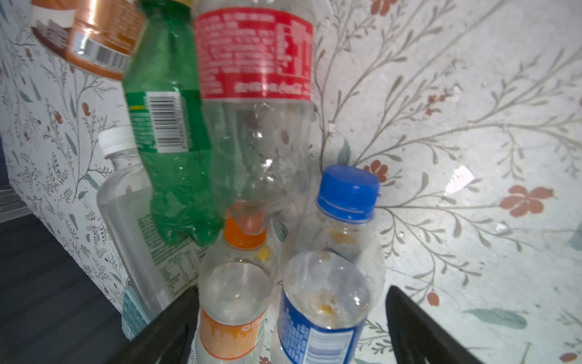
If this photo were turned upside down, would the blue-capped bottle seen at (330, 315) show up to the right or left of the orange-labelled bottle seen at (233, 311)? Left.
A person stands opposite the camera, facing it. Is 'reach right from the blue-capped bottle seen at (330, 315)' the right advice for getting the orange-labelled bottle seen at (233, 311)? Yes.
